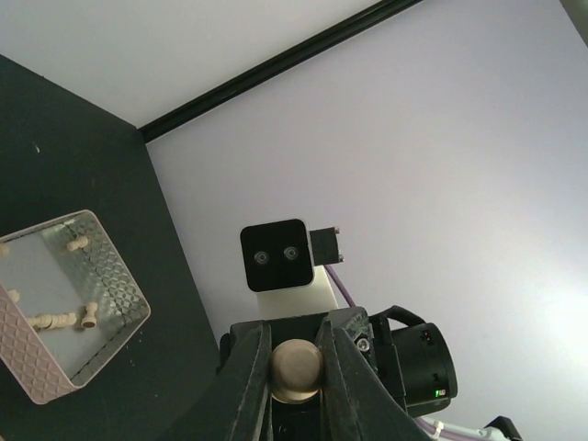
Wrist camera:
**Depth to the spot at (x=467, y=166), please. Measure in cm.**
75.1

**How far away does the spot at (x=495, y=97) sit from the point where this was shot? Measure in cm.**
75.5

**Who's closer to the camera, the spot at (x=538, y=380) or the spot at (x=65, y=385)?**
spot at (x=65, y=385)

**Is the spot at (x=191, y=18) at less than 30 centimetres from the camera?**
Nope.

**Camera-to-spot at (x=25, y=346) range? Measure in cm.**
34.4

